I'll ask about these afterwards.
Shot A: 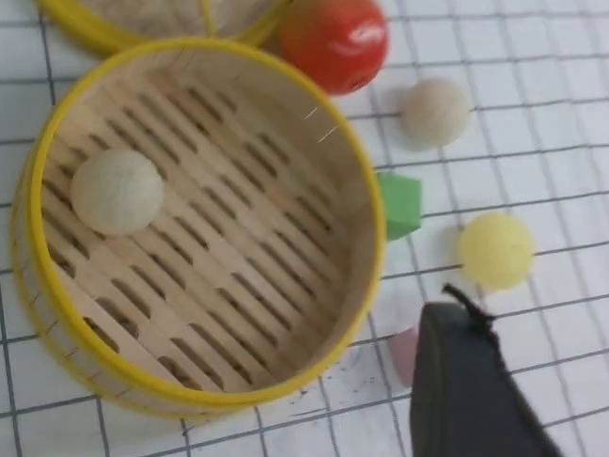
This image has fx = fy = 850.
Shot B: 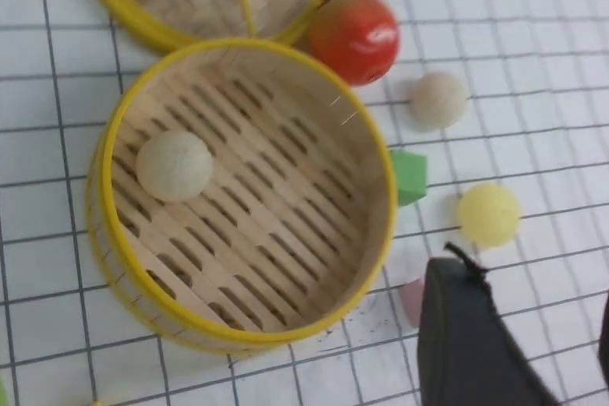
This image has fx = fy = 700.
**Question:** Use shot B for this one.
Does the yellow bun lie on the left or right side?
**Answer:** Right.

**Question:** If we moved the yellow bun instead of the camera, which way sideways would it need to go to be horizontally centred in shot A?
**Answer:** Left.

